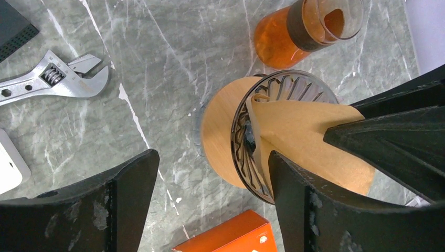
> Where does the filter near column 309, row 141 sit laterally compared with the fingertips, in millimetres? A rough figure will do.
right: 67mm
> What's the horizontal offset of the wrench near column 52, row 81 from the tool tip in this view, in millimetres? A rough figure will do.
left: 188mm
> What's the remaining forward stroke to the filter near column 309, row 141, in millimetres? A rough figure will do.
11mm
> Ignoring left-right and up-down, how far ahead of the fingers along the approach axis is the wrench near column 52, row 81, in millimetres? A rough figure will do.
119mm
